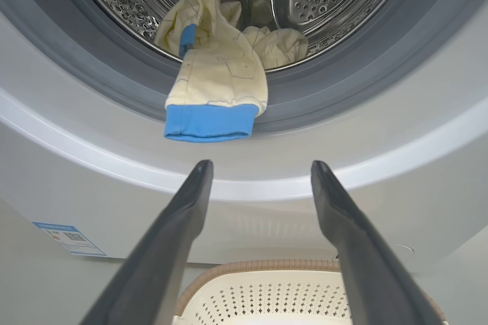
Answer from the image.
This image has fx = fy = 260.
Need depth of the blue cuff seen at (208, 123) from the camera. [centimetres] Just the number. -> 19.4
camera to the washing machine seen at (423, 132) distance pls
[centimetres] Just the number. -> 22.2
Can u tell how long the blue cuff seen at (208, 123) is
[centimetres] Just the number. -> 6.6
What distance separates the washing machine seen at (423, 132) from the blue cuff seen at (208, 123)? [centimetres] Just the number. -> 18.3
